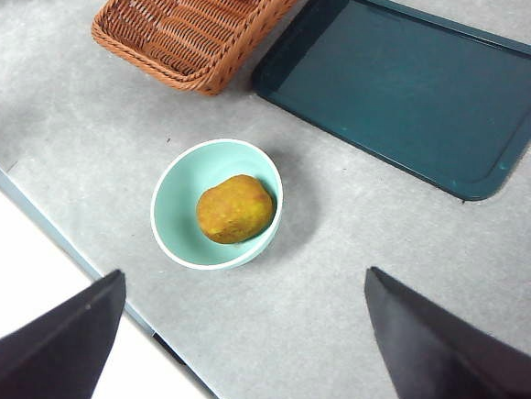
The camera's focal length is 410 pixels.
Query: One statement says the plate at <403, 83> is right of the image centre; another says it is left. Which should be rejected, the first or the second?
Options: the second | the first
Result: the second
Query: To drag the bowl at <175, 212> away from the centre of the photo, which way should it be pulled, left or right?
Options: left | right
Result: left
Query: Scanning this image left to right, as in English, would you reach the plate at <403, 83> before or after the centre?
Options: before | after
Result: after
